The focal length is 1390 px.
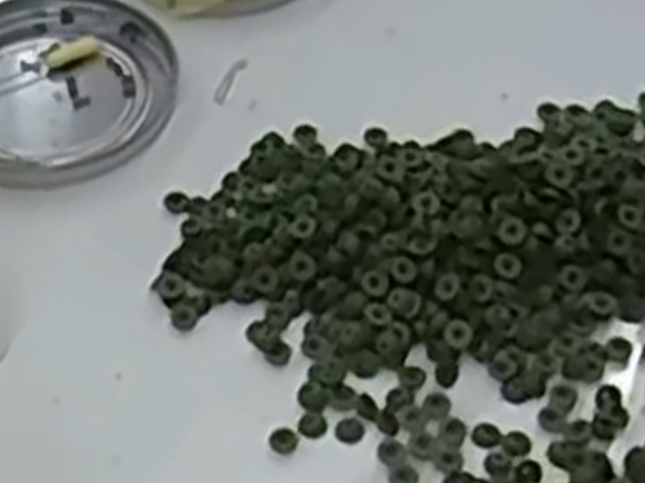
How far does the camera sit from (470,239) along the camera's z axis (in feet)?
1.224

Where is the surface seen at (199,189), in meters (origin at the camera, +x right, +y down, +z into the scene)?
(-0.036, -0.015, 0.403)

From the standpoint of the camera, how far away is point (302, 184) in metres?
0.400

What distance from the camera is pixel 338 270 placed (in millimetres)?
372

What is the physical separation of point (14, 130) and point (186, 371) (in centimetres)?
10.6

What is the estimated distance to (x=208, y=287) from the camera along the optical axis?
0.376 m

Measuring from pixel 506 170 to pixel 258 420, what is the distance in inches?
3.88

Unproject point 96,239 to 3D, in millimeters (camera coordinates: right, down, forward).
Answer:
(-64, -1, 390)

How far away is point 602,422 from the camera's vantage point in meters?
0.351

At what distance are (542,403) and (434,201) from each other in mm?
61

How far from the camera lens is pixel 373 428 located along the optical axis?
350mm

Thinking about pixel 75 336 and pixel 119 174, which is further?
pixel 119 174

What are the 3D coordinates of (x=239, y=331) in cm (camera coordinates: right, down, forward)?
(-2.2, 2.4, 37.1)

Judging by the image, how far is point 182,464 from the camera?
34.6 cm

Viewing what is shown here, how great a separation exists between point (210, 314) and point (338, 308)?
35mm

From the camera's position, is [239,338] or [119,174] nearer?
[239,338]

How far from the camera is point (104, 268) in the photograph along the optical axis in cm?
38.3

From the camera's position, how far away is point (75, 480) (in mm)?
344

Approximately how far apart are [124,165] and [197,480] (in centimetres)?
10.9

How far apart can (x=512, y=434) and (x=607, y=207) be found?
0.229 feet
